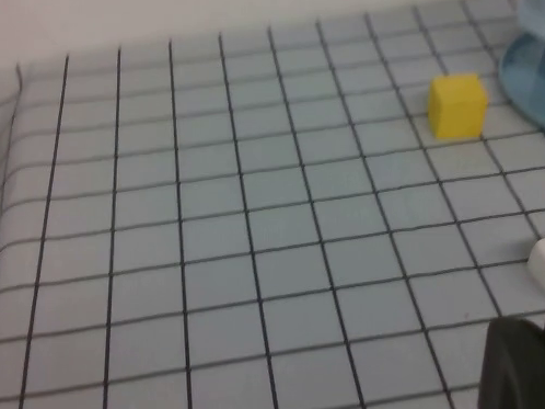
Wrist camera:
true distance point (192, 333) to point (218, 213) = 10.7 cm
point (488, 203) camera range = 49.4 cm
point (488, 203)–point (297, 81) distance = 21.7 cm
